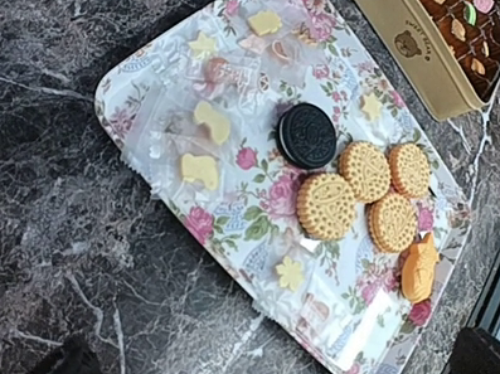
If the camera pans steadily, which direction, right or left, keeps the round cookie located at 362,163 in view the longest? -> right
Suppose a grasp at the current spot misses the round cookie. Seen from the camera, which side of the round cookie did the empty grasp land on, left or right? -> left
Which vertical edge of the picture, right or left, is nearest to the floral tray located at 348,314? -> right
